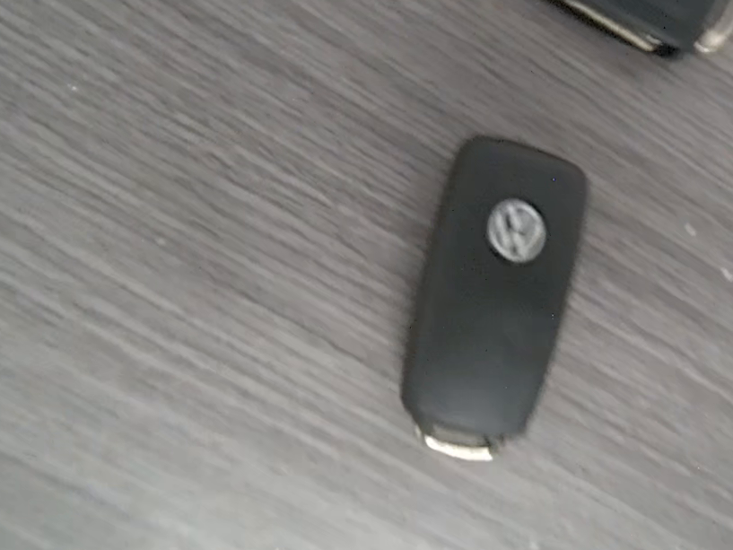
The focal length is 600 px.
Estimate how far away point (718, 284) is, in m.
0.154
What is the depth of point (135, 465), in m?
0.140
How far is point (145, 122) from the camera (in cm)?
13.6
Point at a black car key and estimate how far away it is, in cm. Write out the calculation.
Location: (502, 248)
Endpoints: (453, 455), (528, 147)
Size in the image = √((528 − 453)² + (455 − 147)²) = 317 px
Real size ≈ 7.0 cm
Distance = focal length × real size / size in the image = 600 × 7.0 / 317 = 13.2 cm
